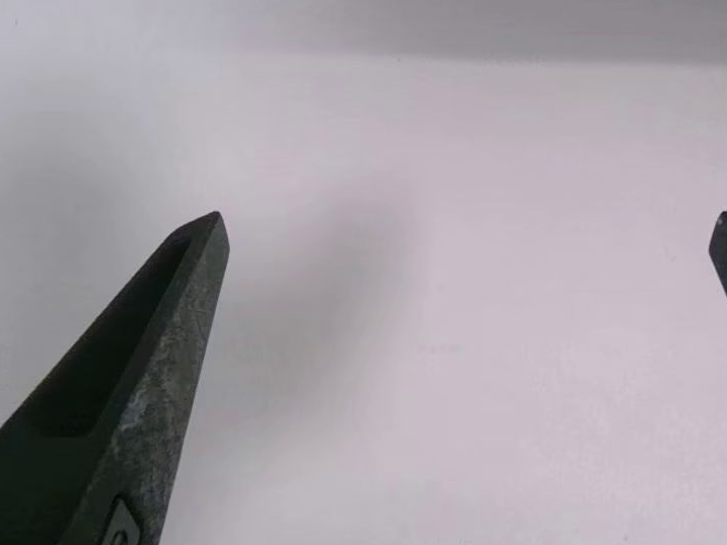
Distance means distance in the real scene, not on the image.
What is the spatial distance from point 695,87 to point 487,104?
9.2cm

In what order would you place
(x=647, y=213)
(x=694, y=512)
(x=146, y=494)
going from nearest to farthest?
(x=146, y=494), (x=694, y=512), (x=647, y=213)

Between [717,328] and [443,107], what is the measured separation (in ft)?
0.47

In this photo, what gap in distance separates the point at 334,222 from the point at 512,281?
0.250 ft

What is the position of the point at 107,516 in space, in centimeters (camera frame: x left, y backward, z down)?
(2.8, -7.5, 2.7)

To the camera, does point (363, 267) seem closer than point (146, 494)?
No

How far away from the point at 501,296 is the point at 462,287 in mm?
16

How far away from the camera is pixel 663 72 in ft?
0.91

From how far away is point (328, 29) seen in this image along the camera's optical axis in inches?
11.39

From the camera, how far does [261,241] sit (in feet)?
0.88

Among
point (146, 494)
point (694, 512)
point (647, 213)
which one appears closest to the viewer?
point (146, 494)

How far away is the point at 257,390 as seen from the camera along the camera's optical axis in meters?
0.26

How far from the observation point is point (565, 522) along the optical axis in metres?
0.24

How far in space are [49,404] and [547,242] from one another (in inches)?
8.46

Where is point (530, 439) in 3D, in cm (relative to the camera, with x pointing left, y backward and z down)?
(-6.4, -24.6, 6.3)

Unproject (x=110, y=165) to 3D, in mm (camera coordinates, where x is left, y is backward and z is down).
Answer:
(106, -281, -45)

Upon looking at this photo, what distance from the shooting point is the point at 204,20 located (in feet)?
0.96

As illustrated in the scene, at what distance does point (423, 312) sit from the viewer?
0.851 feet

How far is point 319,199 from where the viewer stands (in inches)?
10.71

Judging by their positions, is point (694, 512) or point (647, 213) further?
point (647, 213)

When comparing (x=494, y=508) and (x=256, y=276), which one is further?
(x=256, y=276)

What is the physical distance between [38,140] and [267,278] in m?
0.12

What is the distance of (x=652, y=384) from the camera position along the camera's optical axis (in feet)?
0.81
